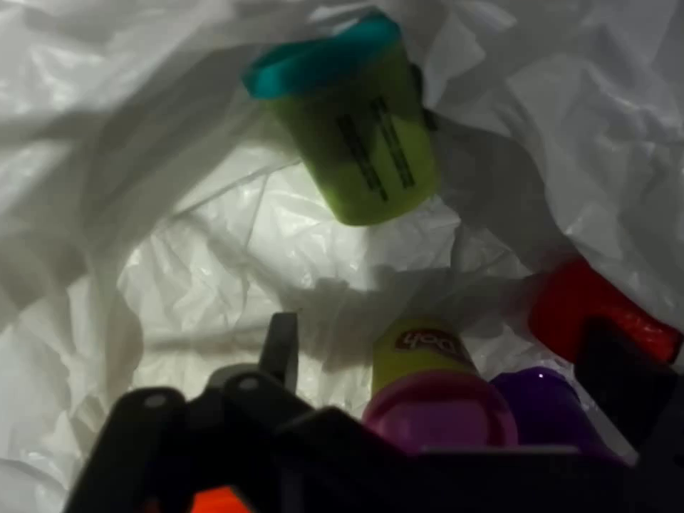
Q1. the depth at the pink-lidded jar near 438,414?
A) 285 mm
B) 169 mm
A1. B)

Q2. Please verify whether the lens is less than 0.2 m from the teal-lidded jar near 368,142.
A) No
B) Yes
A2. B)

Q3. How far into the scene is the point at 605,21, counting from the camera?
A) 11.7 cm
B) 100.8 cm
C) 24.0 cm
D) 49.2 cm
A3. A)

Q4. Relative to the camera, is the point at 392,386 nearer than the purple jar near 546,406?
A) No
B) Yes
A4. B)

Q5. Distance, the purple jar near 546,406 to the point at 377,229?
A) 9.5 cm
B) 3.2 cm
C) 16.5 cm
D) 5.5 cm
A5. A)

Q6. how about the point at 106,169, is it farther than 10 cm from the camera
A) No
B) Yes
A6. B)

